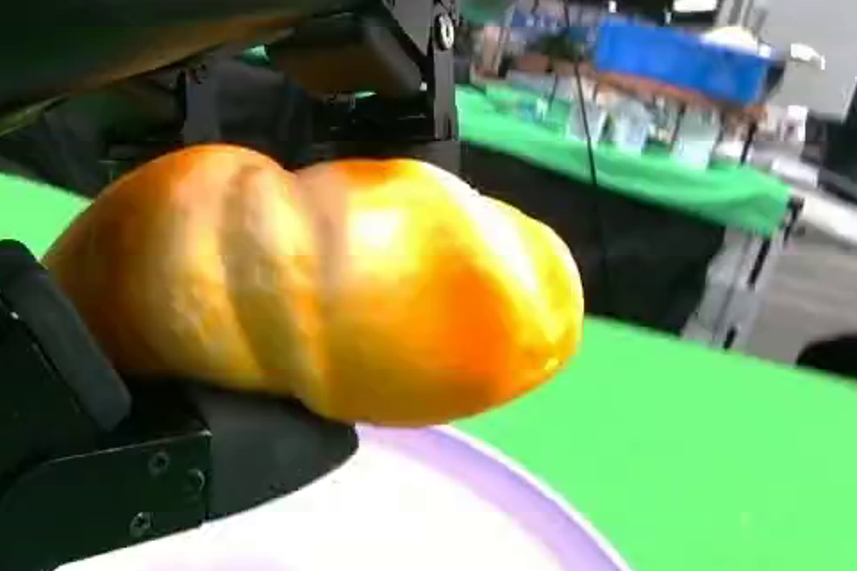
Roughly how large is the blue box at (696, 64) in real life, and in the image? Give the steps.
Real size ≈ 23.4 cm
Edges: (596, 39), (764, 82)
Apparent size = √((764 - 596)² + (82 - 39)²) = 173 px
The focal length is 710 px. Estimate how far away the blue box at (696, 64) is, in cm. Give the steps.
Depth = focal length · real size / apparent size = 710 · 23.4 / 173 = 96.0 cm
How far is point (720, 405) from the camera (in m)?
0.412
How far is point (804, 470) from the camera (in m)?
0.356
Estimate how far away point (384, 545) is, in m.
0.236
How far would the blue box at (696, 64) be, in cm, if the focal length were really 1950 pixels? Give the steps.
Depth = focal length · real size / apparent size = 1950 · 23.4 / 173 = 263.8 cm
